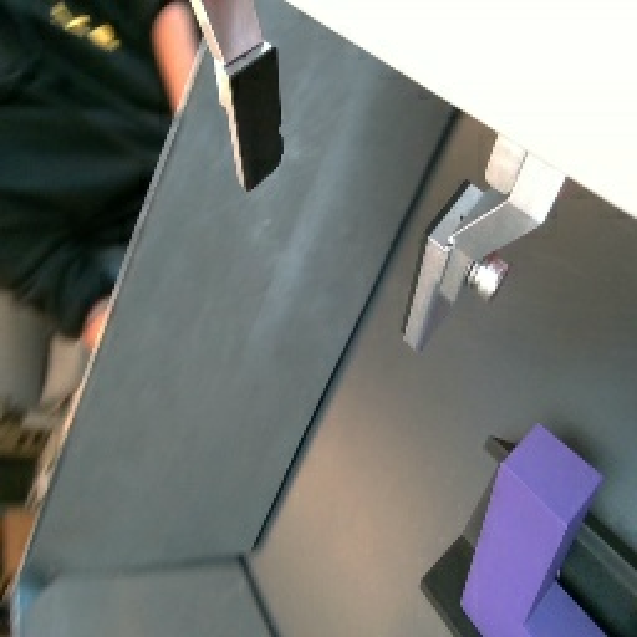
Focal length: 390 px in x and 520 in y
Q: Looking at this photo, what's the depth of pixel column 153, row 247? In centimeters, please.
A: Its depth is about 36.1 cm.
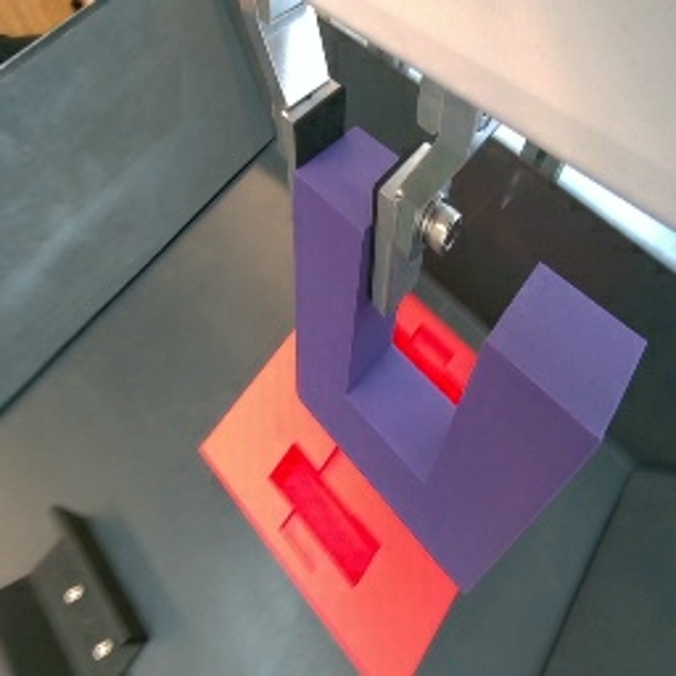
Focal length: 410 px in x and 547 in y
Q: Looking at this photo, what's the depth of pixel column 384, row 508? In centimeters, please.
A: Its depth is about 36.0 cm.
